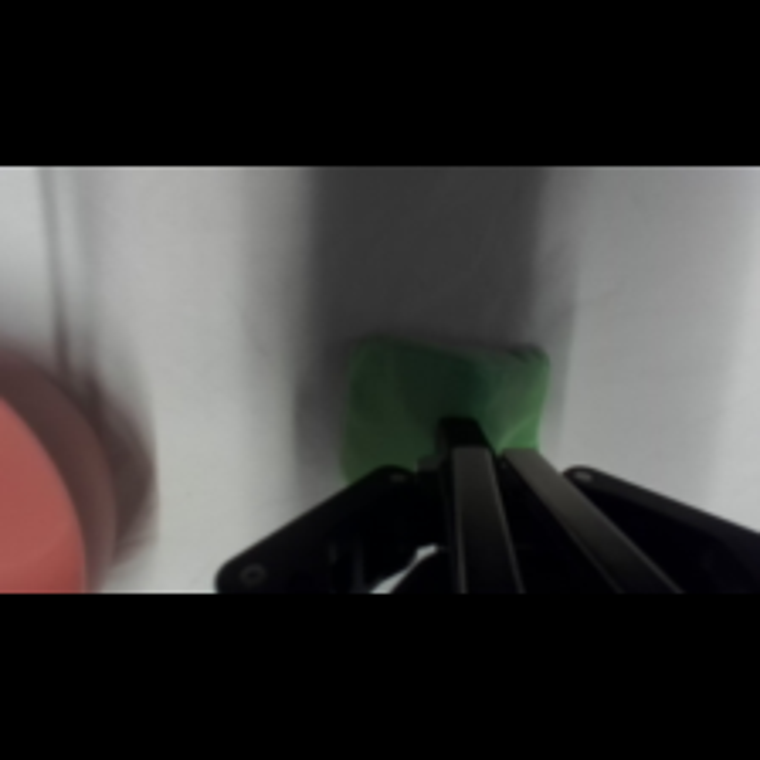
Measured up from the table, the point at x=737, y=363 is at 0.0 cm.
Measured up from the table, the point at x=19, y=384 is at 1.8 cm.
